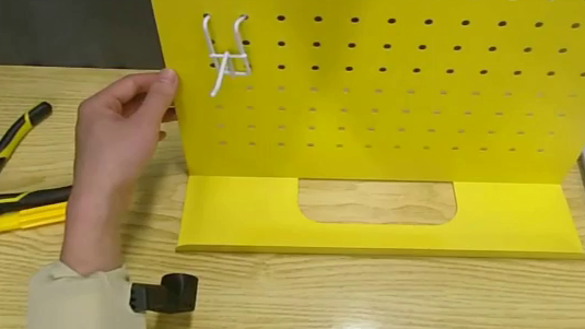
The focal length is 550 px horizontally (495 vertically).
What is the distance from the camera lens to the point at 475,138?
1.568ft

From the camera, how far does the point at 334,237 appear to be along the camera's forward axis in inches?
19.72

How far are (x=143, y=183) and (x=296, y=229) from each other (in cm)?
15.3

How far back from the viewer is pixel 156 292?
1.276ft

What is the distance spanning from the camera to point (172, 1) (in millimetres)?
360

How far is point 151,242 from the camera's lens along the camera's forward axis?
0.50 metres

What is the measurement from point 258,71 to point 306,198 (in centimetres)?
16.2

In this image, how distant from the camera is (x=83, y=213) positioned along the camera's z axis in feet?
1.22

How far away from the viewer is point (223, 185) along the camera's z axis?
52.8cm

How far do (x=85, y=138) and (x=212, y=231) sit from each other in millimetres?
159

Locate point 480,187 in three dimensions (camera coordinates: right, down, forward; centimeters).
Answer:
(18.0, 2.3, 53.2)

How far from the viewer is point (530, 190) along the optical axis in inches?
20.80

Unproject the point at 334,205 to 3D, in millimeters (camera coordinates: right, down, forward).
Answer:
(39, 40, 518)

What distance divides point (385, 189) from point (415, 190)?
1.10 inches

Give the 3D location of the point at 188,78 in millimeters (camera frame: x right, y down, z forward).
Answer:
(-81, -74, 425)

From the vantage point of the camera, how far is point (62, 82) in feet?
2.01

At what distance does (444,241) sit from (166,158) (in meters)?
0.28

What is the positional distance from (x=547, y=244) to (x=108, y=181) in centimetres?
37.4
